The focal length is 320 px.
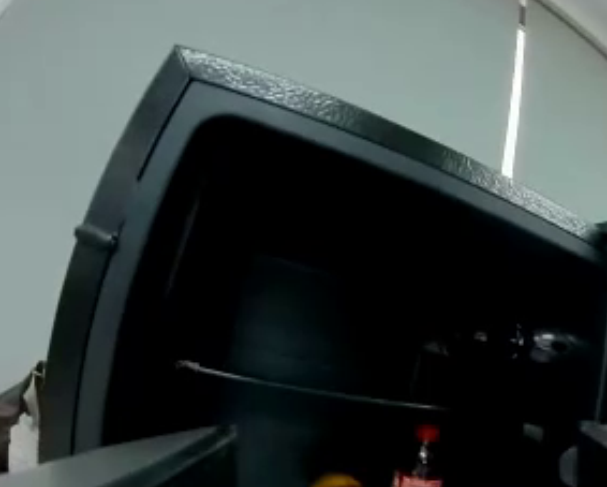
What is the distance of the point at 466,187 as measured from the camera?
0.178m

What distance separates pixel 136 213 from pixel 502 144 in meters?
1.102

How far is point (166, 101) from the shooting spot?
0.169 m

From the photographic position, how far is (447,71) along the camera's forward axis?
3.120 feet

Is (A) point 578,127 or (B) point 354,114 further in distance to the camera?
(A) point 578,127

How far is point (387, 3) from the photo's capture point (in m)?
0.982

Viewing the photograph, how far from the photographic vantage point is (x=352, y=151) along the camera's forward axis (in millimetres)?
175

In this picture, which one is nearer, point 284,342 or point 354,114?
point 354,114

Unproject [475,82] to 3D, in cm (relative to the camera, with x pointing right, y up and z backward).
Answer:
(55.1, 57.7, -95.9)

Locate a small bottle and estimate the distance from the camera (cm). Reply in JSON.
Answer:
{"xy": [417, 483], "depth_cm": 29.3}

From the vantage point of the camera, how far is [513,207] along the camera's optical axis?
0.593ft

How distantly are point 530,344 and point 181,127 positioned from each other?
295 mm

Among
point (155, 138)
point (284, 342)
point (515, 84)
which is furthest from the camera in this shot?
point (515, 84)

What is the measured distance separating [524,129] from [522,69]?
0.300 meters

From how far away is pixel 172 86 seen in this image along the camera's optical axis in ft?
0.563

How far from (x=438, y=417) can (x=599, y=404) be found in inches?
8.56

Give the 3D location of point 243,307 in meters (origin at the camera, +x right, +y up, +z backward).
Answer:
(-0.082, -0.085, -0.445)

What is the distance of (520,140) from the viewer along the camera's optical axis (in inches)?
36.88

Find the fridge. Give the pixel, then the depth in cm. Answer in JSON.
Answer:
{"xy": [129, 290], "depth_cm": 15.0}
